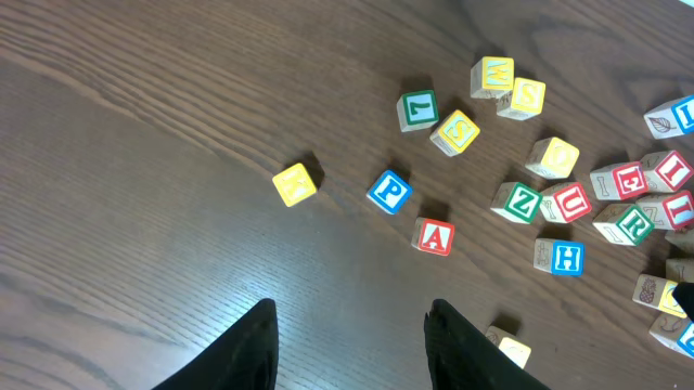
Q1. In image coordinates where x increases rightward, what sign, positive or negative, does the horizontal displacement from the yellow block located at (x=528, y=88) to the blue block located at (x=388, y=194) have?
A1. negative

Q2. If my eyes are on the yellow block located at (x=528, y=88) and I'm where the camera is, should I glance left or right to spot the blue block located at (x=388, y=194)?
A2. left

